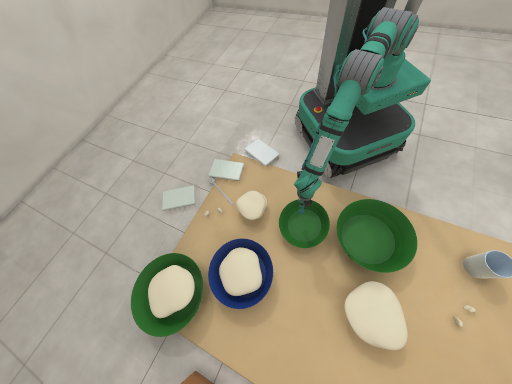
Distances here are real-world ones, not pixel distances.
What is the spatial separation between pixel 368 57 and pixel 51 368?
184.6 centimetres

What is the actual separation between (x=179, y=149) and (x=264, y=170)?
0.679 m

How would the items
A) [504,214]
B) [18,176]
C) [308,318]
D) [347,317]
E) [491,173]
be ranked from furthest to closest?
[18,176], [491,173], [504,214], [308,318], [347,317]

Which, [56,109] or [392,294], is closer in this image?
[392,294]

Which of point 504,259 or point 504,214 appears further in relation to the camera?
point 504,214

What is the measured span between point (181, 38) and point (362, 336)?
2951 millimetres

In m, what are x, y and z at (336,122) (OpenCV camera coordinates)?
(0.244, -0.210, 0.621)

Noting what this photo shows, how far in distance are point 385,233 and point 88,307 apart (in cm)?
164.1

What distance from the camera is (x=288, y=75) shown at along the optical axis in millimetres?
1768

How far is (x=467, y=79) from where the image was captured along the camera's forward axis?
151.5 centimetres

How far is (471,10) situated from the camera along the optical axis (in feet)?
5.442

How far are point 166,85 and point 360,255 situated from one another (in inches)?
81.84

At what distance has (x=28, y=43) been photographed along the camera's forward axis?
4.182ft

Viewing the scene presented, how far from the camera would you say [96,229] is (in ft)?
4.320

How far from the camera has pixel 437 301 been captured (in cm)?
93.4

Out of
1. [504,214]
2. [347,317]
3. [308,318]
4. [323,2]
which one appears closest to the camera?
[347,317]

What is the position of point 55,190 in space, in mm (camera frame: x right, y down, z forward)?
(-1466, -11, 1500)

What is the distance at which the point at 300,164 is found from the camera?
4.449 ft

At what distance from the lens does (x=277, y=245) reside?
1.128m

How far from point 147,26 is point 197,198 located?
69.60 inches

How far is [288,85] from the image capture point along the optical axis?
1711mm

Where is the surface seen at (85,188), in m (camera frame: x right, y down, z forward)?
(-1.226, -0.025, 1.476)

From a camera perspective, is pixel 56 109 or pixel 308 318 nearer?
pixel 308 318
